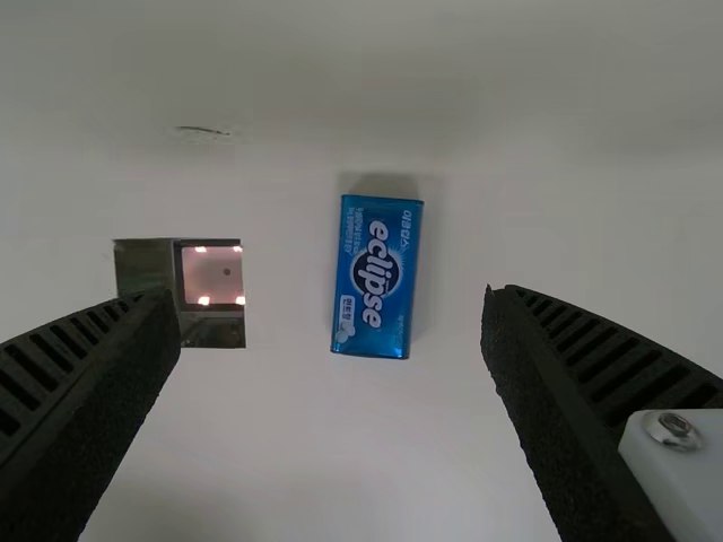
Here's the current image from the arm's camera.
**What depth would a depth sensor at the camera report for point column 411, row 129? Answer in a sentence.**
It's 0.222 metres away.

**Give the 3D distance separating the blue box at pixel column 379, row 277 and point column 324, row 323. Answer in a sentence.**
They're about 0.046 metres apart.

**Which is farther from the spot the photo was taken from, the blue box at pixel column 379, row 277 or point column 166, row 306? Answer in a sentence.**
The blue box at pixel column 379, row 277 is the farther one.

